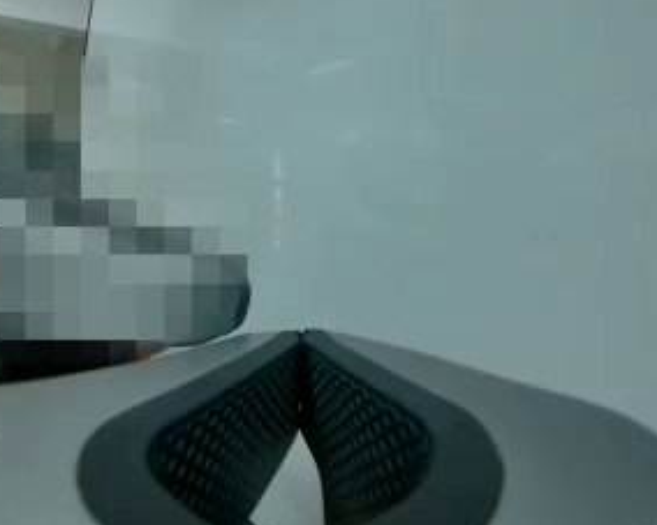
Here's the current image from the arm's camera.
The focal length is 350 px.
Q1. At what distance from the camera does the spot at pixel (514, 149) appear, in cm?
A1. 10.2cm

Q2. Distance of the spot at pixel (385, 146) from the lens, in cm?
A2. 13.2cm

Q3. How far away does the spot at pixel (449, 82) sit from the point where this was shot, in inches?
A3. 4.3in

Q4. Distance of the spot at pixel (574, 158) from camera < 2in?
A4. no

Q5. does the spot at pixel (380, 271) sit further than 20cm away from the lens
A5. no

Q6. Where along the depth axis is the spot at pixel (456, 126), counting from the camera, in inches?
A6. 4.4in

